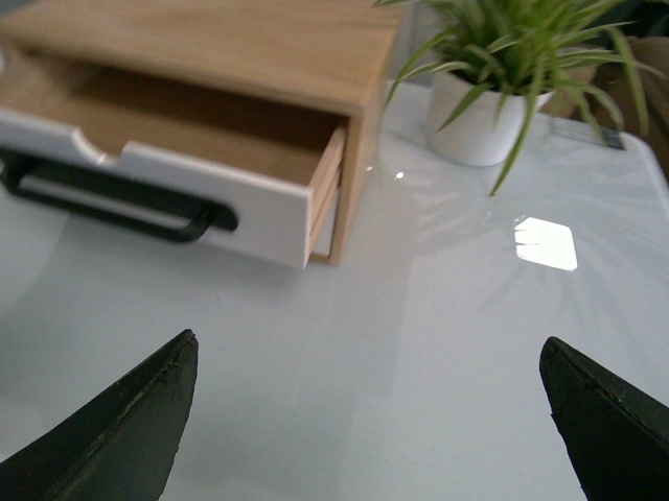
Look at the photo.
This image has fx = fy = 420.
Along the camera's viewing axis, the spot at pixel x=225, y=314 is 16.7 inches out.
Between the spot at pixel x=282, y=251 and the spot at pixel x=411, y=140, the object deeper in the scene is the spot at pixel x=411, y=140.
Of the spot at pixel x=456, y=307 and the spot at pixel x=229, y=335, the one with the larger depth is the spot at pixel x=456, y=307.
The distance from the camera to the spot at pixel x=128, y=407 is 2.8 inches.
